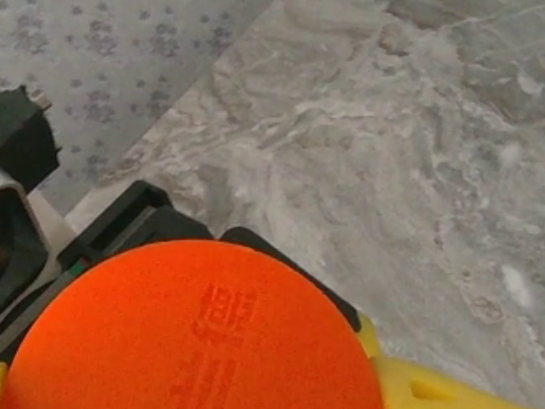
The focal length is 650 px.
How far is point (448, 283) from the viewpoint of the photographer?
0.496m

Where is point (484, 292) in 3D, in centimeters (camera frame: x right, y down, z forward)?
(14.6, 6.0, 48.1)

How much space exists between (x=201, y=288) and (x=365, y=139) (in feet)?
1.728

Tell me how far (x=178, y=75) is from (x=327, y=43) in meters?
0.221

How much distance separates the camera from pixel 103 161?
0.815 m

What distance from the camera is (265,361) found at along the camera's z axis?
8.4 cm

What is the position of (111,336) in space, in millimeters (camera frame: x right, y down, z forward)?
(-21, 17, 83)

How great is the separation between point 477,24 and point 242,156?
25.3cm

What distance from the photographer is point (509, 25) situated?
600 millimetres

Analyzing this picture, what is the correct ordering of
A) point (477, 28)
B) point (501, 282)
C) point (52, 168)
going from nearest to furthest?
1. point (52, 168)
2. point (501, 282)
3. point (477, 28)

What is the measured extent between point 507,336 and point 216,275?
0.410 metres

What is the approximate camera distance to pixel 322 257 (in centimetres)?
55.4

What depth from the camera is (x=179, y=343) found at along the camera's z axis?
0.274ft

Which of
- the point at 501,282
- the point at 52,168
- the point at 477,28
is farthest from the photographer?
the point at 477,28

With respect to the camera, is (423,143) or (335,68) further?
(335,68)

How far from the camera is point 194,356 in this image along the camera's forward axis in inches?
3.27

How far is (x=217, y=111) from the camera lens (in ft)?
2.352

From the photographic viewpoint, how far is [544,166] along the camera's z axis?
51.2cm

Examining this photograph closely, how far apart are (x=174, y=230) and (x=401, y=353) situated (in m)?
0.349

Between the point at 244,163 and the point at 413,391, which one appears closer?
the point at 413,391

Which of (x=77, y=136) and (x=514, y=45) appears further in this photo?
(x=77, y=136)

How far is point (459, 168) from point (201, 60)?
0.413 m

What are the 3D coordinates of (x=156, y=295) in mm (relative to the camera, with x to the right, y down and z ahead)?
(-16, 12, 87)
